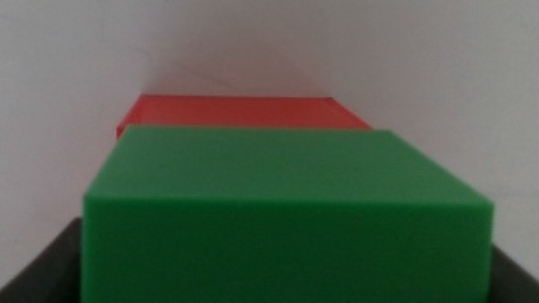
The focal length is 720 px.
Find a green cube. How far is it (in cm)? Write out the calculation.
Location: (289, 259)
Edge pixels: (83, 247), (490, 247)
Span in the image = 490 − 83 = 407 px
Real span ≈ 5.5 cm
Distance from the camera = focal length × real span / span in the image = 720 × 5.5 / 407 = 9.7 cm
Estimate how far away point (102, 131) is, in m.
0.181
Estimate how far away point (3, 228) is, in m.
0.184
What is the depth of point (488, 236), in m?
0.100
